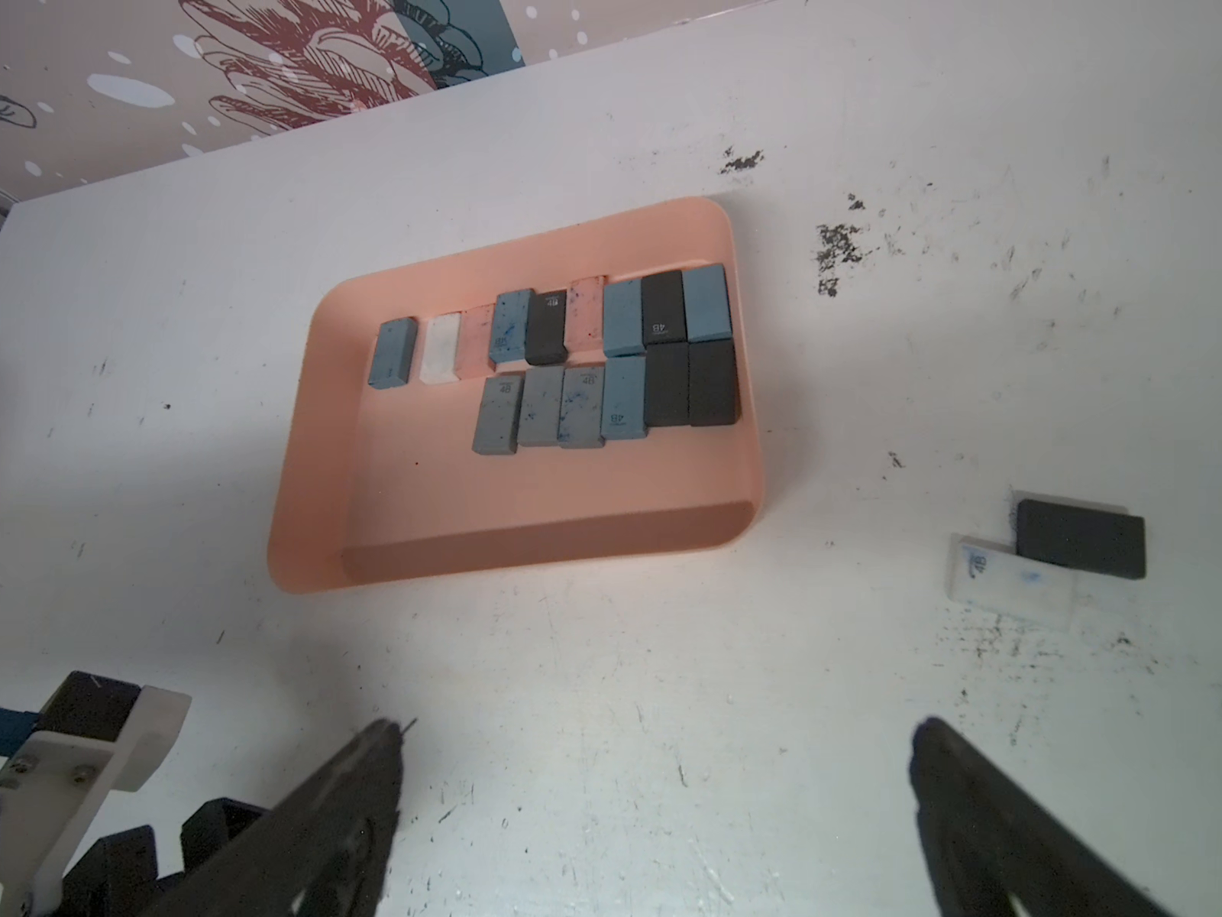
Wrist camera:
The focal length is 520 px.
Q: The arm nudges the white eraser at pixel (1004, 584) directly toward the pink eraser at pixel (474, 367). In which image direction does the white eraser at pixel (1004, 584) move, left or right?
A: left
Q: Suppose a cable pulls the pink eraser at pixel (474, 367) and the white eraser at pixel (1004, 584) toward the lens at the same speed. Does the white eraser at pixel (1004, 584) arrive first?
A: yes
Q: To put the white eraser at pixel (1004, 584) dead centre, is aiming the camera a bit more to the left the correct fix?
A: no
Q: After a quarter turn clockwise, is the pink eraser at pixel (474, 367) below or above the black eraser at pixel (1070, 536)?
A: above
